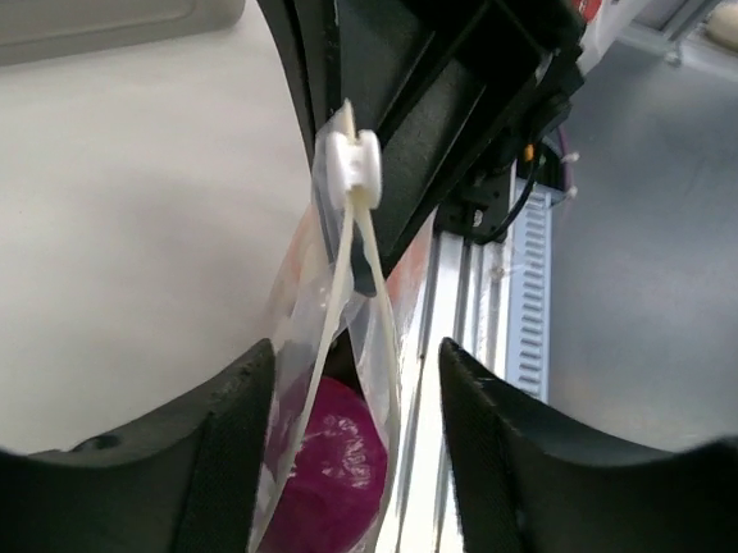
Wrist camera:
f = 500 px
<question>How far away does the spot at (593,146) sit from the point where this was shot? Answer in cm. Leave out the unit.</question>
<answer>55.7</answer>
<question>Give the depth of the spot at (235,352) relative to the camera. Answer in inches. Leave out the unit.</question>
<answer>14.8</answer>
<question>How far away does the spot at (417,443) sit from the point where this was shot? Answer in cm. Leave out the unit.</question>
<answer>37.9</answer>
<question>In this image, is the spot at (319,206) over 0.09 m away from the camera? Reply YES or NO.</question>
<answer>YES</answer>
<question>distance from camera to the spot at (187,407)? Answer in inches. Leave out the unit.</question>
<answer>3.7</answer>
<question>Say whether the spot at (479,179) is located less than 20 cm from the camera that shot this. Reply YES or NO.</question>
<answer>NO</answer>
